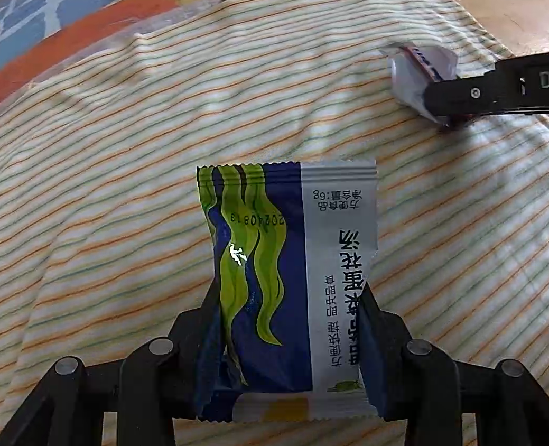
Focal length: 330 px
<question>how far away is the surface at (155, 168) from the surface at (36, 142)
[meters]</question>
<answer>0.102 meters</answer>
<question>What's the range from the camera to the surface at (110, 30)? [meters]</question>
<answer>0.248 meters</answer>
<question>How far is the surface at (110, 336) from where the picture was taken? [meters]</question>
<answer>0.124 meters</answer>
